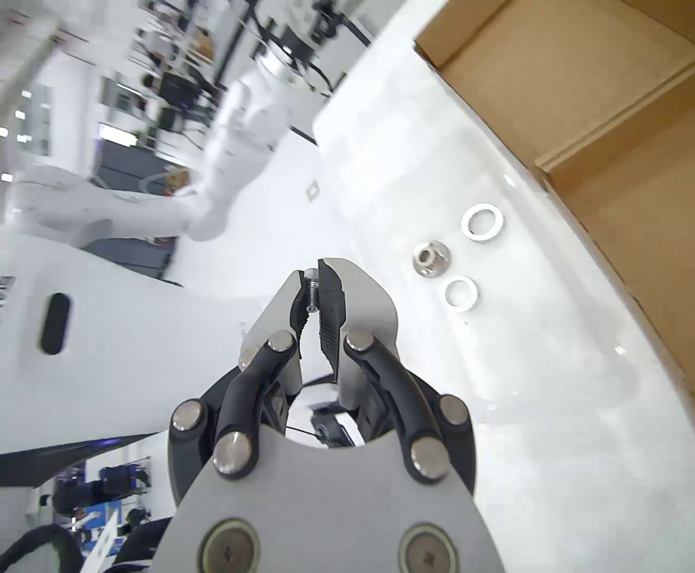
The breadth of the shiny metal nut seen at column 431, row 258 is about 5.4 centimetres.
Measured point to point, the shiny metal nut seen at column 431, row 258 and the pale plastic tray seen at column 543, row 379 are 19.5 centimetres apart.
